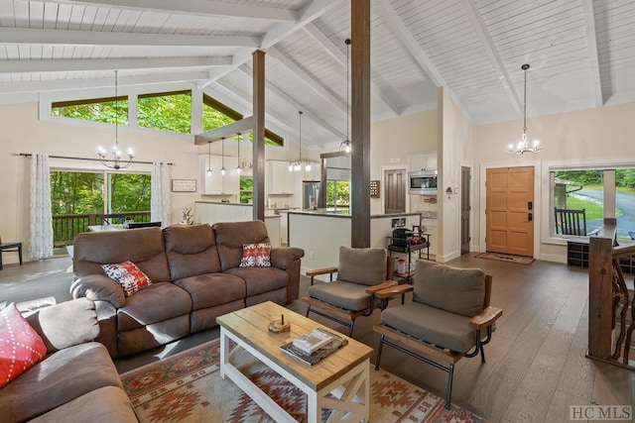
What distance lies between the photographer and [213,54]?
600 cm

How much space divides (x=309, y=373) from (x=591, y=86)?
6587 millimetres

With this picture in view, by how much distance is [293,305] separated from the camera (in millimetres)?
3658

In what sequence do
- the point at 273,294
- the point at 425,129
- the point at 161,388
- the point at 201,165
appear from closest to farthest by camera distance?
the point at 161,388 → the point at 273,294 → the point at 425,129 → the point at 201,165

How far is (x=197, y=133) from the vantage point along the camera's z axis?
823 centimetres

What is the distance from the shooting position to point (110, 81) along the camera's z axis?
6043 mm

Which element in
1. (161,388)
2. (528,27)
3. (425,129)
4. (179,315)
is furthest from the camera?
(425,129)

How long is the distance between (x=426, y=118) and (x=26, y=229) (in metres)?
8.56

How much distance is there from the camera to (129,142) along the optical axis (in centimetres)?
707

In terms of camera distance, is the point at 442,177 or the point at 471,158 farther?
the point at 471,158

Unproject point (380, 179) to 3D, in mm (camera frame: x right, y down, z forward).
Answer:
(1648, -830, 7859)

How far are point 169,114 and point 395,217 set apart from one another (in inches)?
257

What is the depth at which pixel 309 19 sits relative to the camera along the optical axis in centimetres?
440

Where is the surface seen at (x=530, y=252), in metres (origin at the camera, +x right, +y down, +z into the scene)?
(4.45, 0.85, 6.29)

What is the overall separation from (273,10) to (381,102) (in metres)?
3.52

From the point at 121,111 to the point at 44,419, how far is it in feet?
24.3

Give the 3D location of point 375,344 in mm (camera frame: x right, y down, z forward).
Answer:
(529, 1212, 2740)

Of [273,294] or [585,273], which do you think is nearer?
[273,294]

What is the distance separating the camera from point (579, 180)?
5.80 m

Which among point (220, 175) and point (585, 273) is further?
point (220, 175)

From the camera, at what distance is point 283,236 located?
8.43m

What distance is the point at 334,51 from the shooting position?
17.4 ft

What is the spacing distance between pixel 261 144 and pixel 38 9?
308cm
